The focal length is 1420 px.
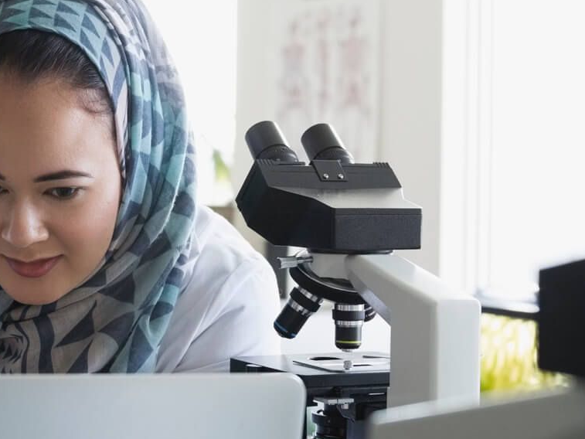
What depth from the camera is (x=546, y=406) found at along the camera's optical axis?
26.9 inches

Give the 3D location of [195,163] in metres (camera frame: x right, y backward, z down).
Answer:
(-0.11, -1.66, -0.07)

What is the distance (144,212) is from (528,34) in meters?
3.64

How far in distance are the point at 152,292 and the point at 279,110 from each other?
4293mm

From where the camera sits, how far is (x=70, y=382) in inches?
37.4

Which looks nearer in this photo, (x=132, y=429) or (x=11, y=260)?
(x=132, y=429)

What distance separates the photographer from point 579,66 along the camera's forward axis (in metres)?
4.89

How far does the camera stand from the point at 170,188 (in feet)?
5.20

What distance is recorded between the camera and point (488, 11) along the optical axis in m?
5.15

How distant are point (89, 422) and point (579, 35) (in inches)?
163

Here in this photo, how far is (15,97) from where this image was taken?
1.47 m

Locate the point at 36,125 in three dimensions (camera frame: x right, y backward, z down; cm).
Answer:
(-27, -146, -10)

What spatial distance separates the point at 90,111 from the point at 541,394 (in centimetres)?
89

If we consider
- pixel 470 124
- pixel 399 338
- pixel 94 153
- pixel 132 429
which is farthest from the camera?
pixel 470 124

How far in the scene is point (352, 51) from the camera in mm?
5458

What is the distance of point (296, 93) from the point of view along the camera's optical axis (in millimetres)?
5744

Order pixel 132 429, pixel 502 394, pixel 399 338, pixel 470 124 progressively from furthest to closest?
pixel 470 124, pixel 399 338, pixel 132 429, pixel 502 394

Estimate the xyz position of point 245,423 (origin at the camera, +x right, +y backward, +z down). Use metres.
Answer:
(-0.03, -1.02, 0.15)

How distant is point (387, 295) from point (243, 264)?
0.50m

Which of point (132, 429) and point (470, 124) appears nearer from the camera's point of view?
point (132, 429)

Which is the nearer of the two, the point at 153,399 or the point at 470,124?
the point at 153,399

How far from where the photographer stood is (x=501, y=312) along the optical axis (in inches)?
89.4

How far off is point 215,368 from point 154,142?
10.3 inches
